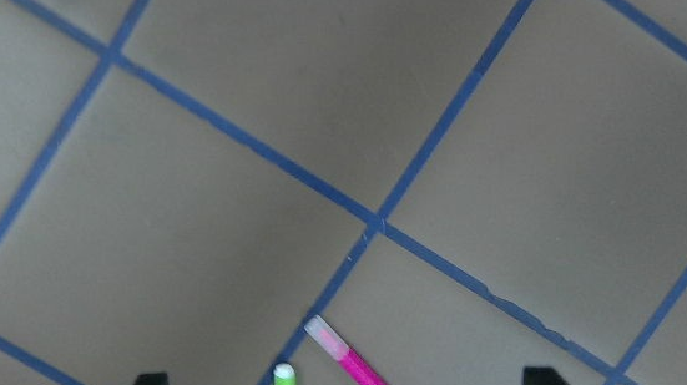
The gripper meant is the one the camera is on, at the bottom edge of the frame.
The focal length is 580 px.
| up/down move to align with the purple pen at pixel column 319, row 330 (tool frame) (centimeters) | down: 9.6 |
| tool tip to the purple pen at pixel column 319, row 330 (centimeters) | 30.0 |
